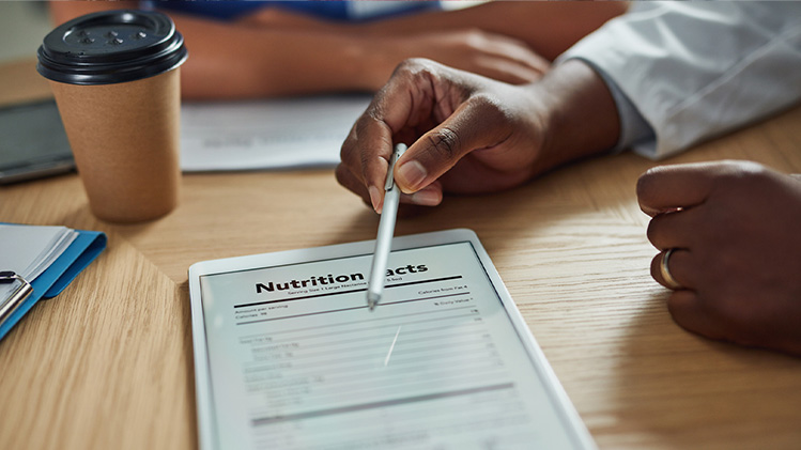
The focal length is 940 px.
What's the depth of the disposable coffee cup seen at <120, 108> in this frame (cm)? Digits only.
52.0
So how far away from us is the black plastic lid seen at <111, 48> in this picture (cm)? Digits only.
51.3
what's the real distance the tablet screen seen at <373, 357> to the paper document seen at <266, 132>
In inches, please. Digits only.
10.6
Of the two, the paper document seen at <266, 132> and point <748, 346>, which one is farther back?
paper document seen at <266, 132>
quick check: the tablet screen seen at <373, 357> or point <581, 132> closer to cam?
tablet screen seen at <373, 357>
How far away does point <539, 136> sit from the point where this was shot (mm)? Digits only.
575
